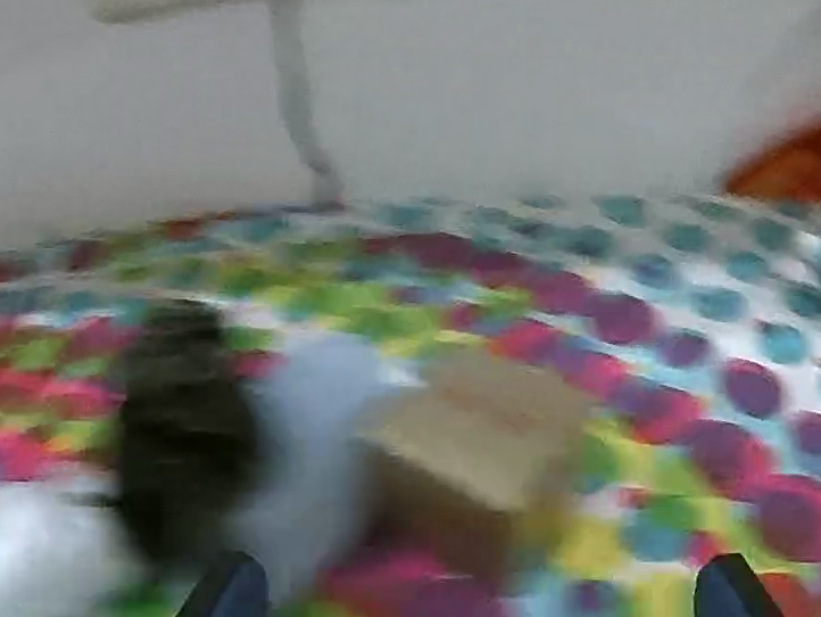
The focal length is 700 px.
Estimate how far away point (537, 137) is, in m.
0.324
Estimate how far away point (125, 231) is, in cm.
33.5
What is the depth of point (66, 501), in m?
0.166
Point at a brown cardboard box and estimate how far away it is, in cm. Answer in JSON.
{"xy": [474, 452], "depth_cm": 16.8}
